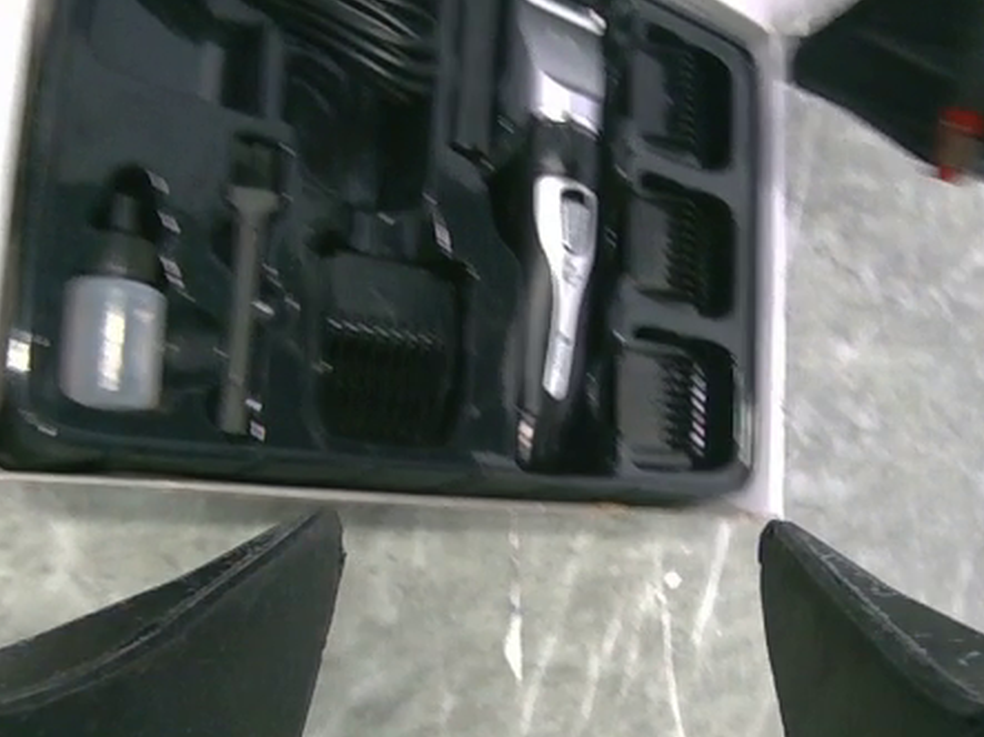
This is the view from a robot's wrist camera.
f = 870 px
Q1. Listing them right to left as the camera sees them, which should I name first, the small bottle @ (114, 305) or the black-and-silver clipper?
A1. the black-and-silver clipper

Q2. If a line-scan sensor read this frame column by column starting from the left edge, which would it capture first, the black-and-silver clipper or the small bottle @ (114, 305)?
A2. the small bottle

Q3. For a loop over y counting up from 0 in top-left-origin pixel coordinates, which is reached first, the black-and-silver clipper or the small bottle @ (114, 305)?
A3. the black-and-silver clipper

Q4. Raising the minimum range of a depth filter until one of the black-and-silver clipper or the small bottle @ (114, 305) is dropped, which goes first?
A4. the small bottle

